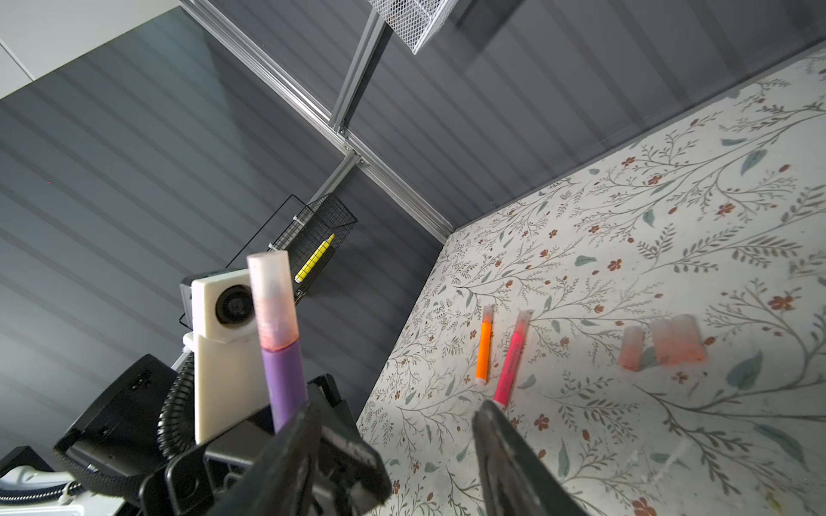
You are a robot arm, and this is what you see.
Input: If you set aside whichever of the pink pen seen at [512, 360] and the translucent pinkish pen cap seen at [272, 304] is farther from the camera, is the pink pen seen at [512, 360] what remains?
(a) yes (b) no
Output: b
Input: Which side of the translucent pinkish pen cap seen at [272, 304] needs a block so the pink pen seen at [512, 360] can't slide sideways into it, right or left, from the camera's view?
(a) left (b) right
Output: b
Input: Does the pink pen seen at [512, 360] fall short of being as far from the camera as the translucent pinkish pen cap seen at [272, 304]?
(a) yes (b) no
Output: b
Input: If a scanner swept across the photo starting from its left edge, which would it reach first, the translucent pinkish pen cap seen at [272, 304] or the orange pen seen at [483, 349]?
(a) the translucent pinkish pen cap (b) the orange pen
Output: a
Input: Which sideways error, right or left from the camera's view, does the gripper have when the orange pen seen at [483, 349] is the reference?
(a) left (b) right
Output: a
